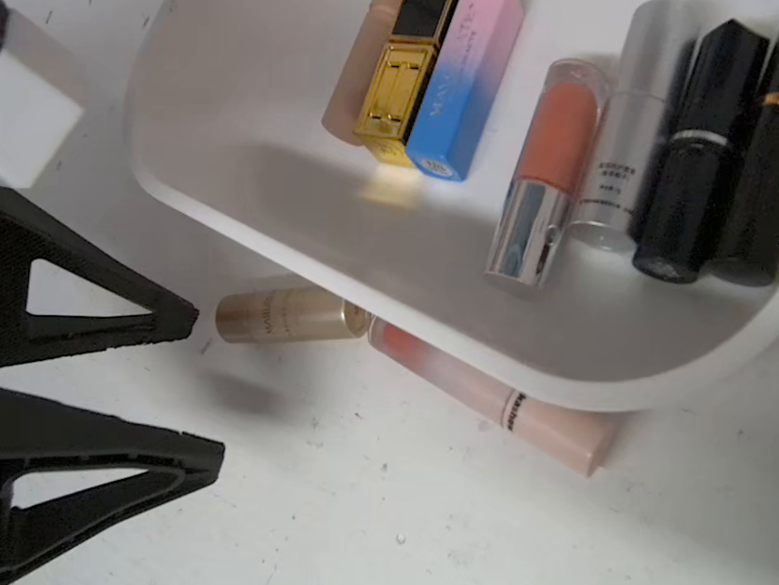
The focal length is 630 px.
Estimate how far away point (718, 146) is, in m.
0.192
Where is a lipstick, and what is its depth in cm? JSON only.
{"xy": [698, 165], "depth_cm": 19.4}
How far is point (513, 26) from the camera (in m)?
0.244
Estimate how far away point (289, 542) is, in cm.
24.1
